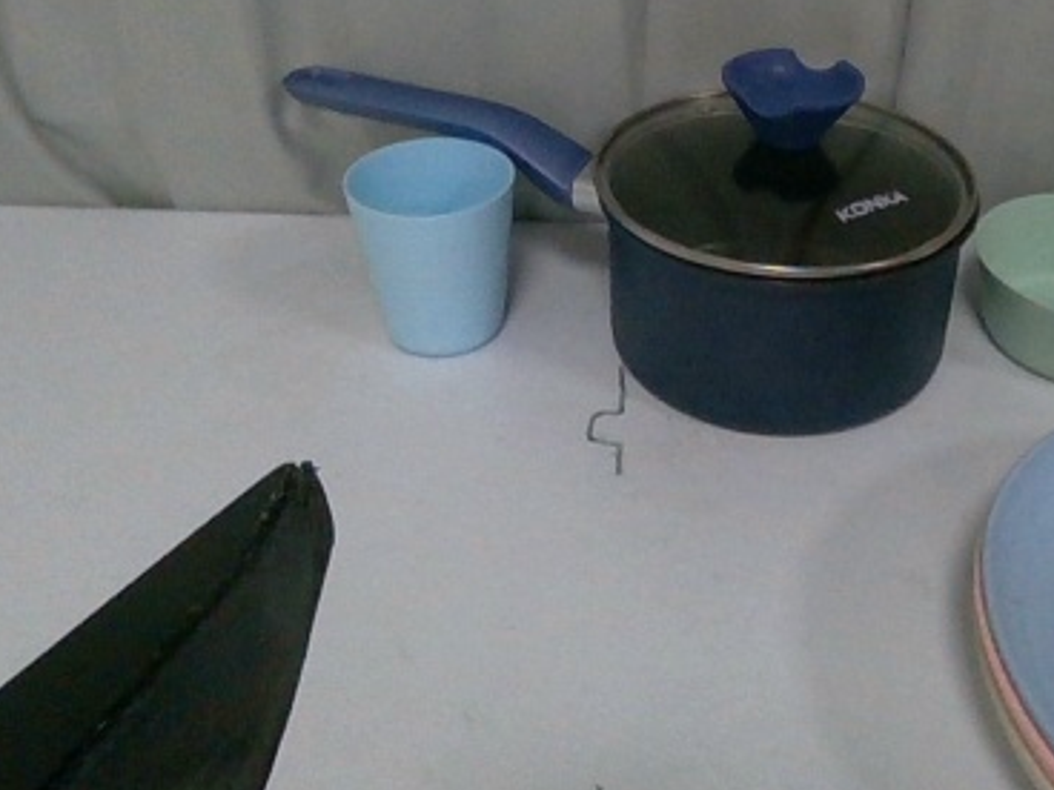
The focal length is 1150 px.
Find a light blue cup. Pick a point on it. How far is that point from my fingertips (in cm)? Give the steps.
Where the fingertips would meet: pixel (766, 475), depth ≈ 10.2 cm
Light blue cup: pixel (411, 239), depth ≈ 49.7 cm
Ahead = object depth - fingertip depth = 49.7 - 10.2 = 39.5 cm
Right of the fingertips ≈ -12.0 cm
Down from the fingertips ≈ -1.9 cm
Straight-line distance = sqrt(ahead^2 + right^2 + down^2) = sqrt(39.5^2 + (-12.0)^2 + (-1.9)^2) = 41.3 cm
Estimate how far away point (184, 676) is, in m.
0.076
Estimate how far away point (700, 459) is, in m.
0.486
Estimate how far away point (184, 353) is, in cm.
54.5
